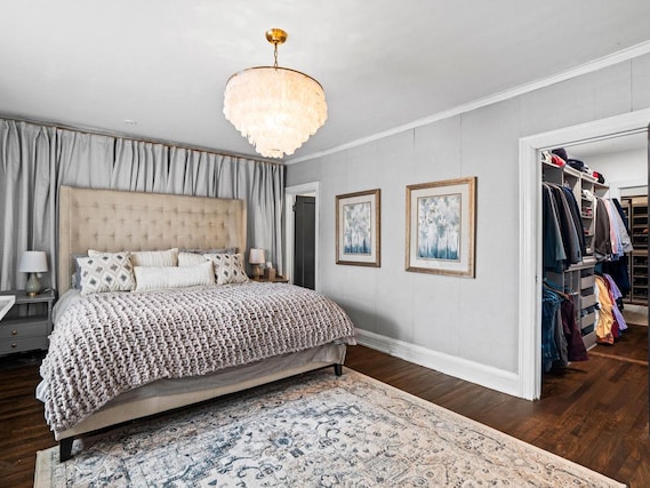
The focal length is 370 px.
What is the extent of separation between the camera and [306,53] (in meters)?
2.39

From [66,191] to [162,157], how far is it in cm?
111

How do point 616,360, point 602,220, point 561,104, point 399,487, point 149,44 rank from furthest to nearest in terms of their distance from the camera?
point 602,220, point 616,360, point 561,104, point 149,44, point 399,487

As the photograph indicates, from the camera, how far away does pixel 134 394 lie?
2.23 m

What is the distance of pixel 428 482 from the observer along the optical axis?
188 centimetres

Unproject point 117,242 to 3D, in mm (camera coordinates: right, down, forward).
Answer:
(-2337, -14, 4089)

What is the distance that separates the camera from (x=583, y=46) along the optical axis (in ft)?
7.65

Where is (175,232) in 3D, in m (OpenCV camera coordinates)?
(-1.84, -0.14, 4.48)

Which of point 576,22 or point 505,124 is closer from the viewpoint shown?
point 576,22

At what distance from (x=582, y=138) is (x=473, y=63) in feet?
3.03

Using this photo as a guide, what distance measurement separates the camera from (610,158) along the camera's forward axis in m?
5.20

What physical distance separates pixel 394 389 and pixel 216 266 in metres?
2.23

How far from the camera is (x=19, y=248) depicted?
3635 mm

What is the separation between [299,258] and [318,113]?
3.98 metres

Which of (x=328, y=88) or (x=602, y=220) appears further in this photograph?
(x=602, y=220)

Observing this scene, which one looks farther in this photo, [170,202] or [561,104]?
[170,202]

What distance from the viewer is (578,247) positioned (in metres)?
3.59

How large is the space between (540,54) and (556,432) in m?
2.44

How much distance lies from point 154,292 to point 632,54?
393 centimetres

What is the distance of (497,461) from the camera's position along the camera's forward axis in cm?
207

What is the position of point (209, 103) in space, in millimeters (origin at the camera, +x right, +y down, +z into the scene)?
(-1031, -1252, 3265)

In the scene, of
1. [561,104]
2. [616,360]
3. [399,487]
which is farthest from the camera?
[616,360]

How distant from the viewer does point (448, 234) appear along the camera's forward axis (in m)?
3.48
